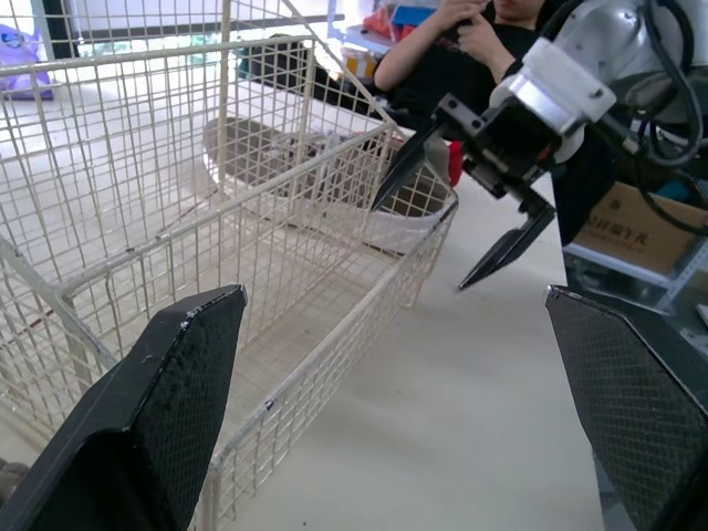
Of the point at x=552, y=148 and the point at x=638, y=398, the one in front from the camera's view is the point at x=638, y=398.
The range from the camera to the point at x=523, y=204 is 30.6 cm.
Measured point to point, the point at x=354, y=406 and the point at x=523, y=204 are 18.1 cm apart.
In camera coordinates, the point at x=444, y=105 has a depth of 27.3 cm.
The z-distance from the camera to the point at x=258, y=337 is 29.7 cm.
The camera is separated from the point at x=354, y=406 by 27.0 cm.
